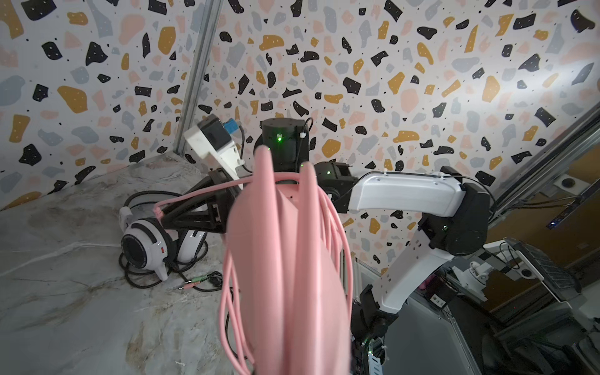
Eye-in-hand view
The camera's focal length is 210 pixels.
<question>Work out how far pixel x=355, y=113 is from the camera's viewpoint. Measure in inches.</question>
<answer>26.7 inches</answer>
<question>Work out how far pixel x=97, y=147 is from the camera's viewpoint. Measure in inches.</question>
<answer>20.2 inches</answer>
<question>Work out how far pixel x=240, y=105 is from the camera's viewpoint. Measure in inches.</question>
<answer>28.4 inches</answer>
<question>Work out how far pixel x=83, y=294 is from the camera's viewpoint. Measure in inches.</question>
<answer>14.0 inches</answer>
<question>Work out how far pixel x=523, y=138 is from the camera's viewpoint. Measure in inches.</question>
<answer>23.8 inches</answer>
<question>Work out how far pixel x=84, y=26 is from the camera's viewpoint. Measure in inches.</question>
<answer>14.8 inches</answer>
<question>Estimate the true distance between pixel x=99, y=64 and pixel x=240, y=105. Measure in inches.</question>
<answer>14.2 inches</answer>
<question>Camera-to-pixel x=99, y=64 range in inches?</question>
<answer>16.9 inches</answer>
